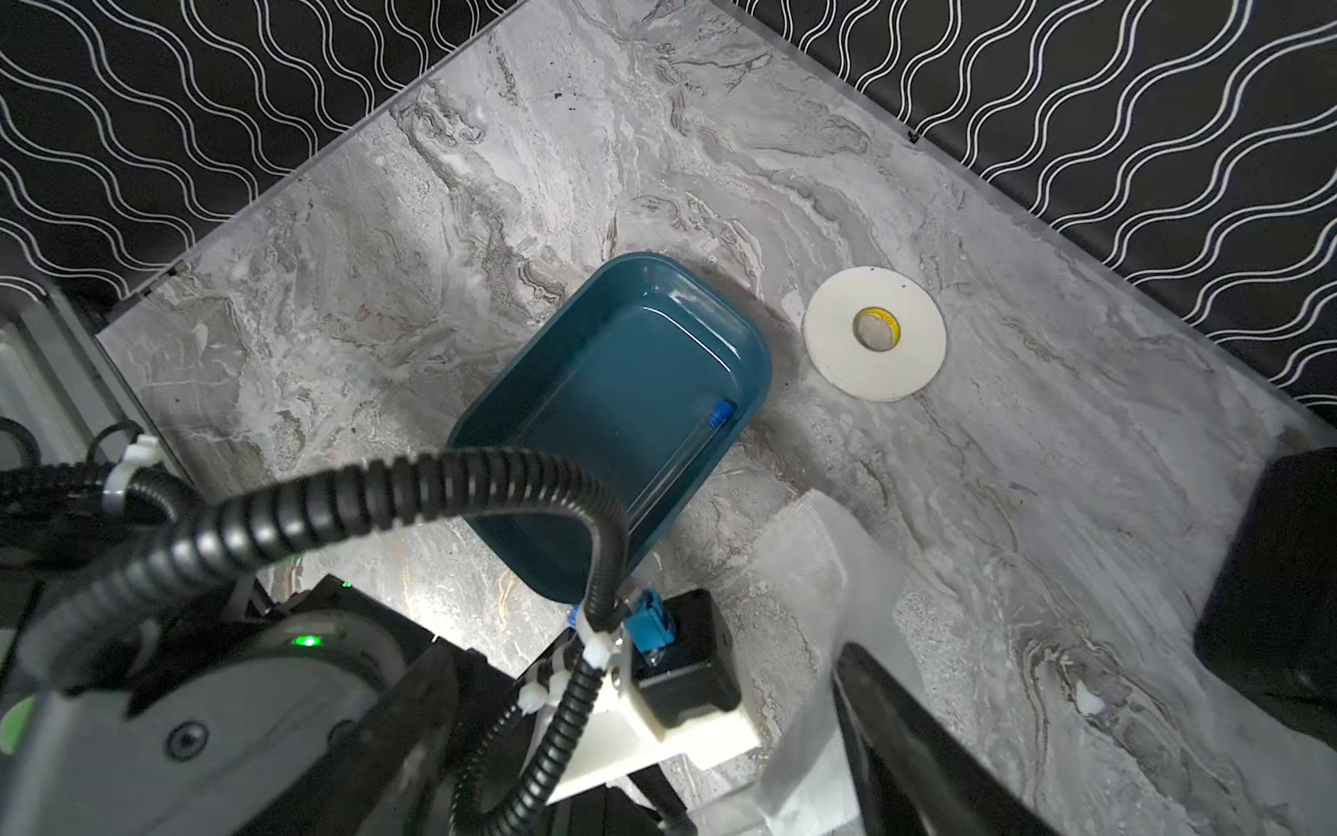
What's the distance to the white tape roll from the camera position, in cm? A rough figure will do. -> 43
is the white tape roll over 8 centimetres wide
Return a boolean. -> True
